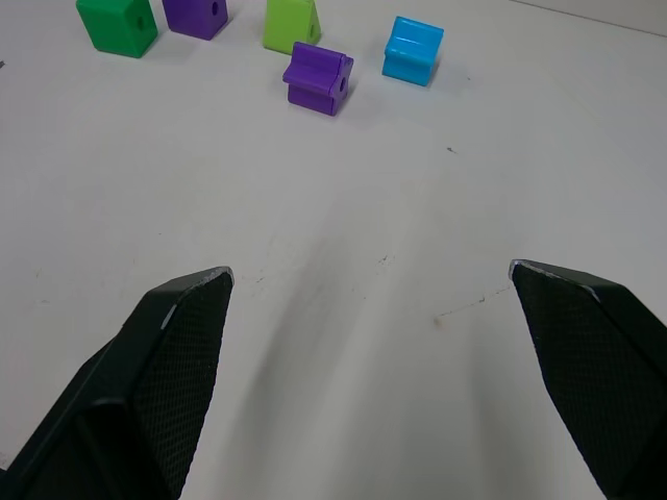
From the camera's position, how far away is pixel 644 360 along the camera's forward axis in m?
0.06

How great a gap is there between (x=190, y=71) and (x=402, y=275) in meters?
0.19

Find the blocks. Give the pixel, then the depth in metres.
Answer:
[318,74], 0.222 metres

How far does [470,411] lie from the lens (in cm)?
15.2

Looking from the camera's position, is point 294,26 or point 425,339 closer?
point 425,339

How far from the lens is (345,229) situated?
19.7 cm

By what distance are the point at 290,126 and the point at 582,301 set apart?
0.20 metres

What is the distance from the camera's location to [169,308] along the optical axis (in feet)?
0.23

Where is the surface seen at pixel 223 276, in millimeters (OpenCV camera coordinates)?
(-27, 7, 99)

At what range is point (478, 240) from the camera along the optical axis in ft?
0.67

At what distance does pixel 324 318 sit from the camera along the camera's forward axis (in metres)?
0.17

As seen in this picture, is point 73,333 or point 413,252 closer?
point 73,333

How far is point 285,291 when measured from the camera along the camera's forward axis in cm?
17.6

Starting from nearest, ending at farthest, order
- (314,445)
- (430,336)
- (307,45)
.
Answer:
1. (314,445)
2. (430,336)
3. (307,45)

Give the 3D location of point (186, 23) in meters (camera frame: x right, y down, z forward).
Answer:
(-0.098, -0.148, 0.268)

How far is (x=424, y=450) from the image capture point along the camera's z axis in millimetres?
144

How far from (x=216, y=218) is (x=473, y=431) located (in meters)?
0.14

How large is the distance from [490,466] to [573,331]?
8.8 centimetres
